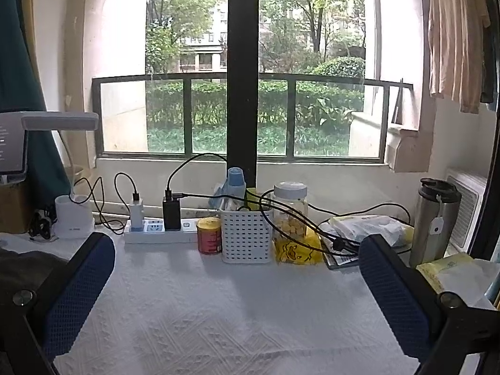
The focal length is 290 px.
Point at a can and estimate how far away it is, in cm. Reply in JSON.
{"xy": [209, 228], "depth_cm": 56.1}
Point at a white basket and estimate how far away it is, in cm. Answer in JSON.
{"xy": [245, 232], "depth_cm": 52.1}
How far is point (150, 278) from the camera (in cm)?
48.3
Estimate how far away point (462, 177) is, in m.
1.655
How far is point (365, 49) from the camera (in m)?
1.565
